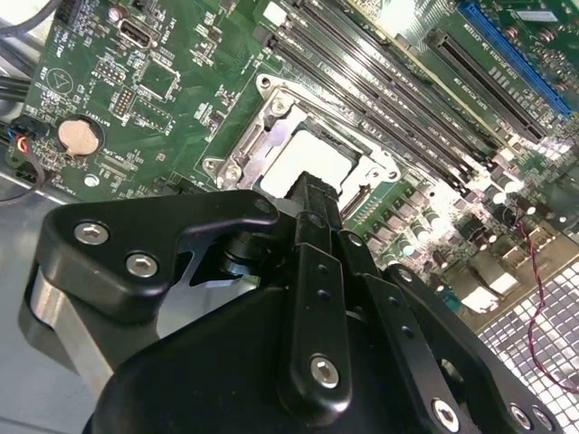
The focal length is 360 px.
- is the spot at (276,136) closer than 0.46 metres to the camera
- Yep.
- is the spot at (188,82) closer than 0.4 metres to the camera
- Yep.
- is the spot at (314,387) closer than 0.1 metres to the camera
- Yep.
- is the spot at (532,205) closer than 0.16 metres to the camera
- Nope.
